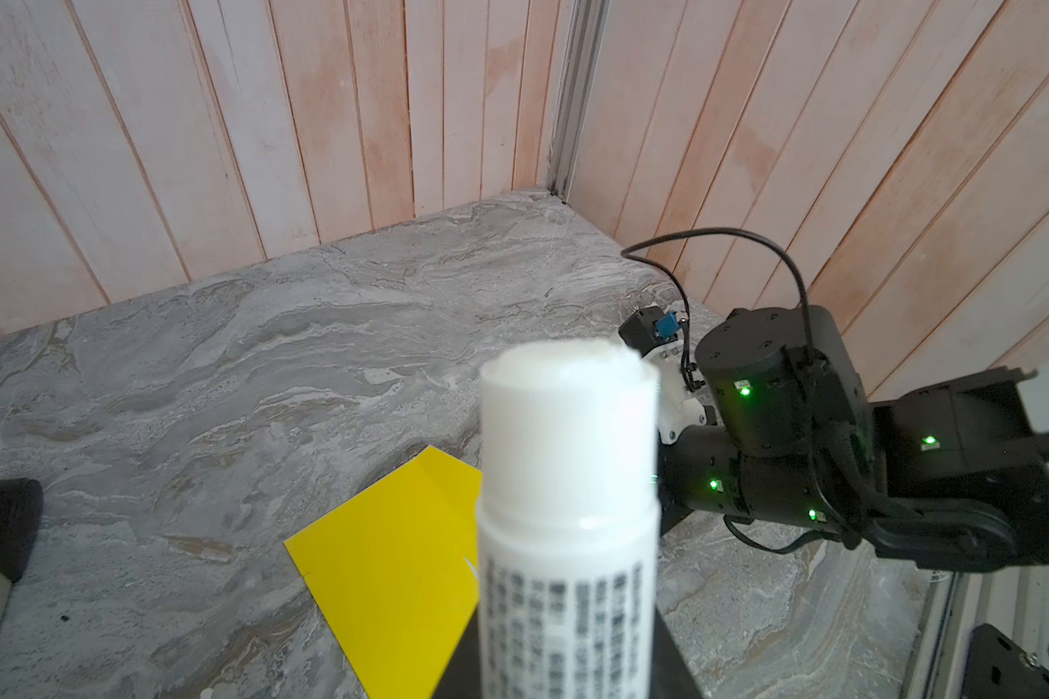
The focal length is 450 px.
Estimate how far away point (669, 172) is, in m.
0.69
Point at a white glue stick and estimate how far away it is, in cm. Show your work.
Location: (563, 631)
Edge pixels: (478, 543), (657, 543)
Span in pixels = 657 - 478 = 179 px
Real span ≈ 2.3 cm
Distance = focal length * real span / span in pixels = 450 * 2.3 / 179 = 5.8 cm
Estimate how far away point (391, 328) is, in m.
0.50
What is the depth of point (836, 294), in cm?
59.7
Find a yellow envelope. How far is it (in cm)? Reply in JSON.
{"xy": [383, 557], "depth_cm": 34.3}
